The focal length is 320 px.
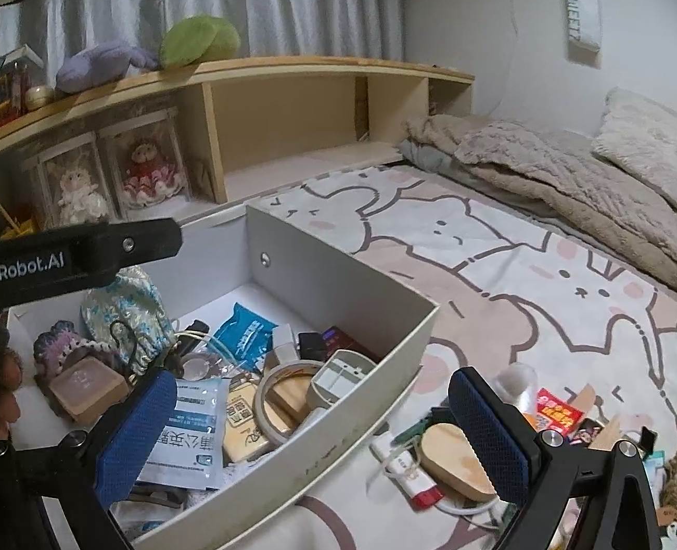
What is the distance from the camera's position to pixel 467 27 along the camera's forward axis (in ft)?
2.962

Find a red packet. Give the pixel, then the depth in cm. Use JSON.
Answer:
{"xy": [557, 413], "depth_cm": 24.8}

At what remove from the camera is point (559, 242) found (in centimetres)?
54.8

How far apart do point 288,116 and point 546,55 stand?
0.953 metres

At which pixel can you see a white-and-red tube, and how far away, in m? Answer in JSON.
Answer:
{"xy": [408, 473], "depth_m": 0.223}

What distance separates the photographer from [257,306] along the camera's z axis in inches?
15.54

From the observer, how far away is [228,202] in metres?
0.604

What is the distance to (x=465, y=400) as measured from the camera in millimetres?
97

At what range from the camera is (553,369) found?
31.8 cm

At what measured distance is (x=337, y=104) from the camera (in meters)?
0.980

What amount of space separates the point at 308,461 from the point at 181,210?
56.2cm

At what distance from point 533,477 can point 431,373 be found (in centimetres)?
28.1

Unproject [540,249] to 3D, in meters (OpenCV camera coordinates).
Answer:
(0.398, -0.049, 0.538)

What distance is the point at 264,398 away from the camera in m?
0.241

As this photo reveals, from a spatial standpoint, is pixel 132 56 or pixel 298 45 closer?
pixel 132 56

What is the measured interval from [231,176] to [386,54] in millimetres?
859

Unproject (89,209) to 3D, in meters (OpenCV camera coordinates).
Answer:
(-0.472, -0.127, 0.466)

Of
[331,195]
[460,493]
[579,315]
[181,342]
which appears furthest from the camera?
[331,195]

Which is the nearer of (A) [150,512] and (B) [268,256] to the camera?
(A) [150,512]
